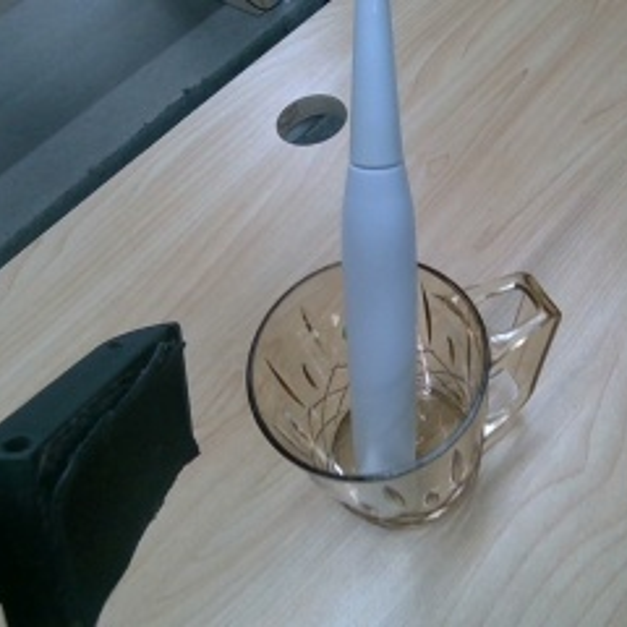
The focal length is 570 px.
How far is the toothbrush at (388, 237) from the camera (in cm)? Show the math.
Real size ≈ 2.1 cm
Opposite edges: (343, 237), (414, 237)
Size in the image = 414 − 343 = 71 px
Distance = focal length × real size / size in the image = 570 × 2.1 / 71 = 16.9 cm
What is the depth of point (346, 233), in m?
0.168
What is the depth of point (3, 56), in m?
1.583
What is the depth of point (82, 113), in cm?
140.1
